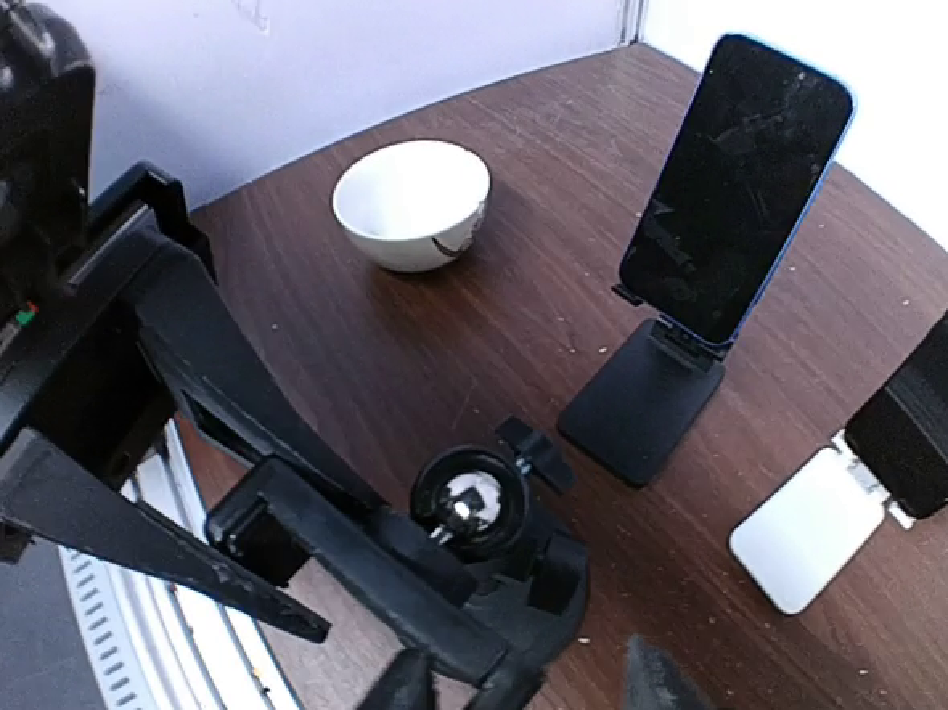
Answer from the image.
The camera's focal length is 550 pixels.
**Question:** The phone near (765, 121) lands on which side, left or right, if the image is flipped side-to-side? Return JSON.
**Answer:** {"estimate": "left"}

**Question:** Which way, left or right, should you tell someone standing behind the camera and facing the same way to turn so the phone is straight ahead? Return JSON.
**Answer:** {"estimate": "right"}

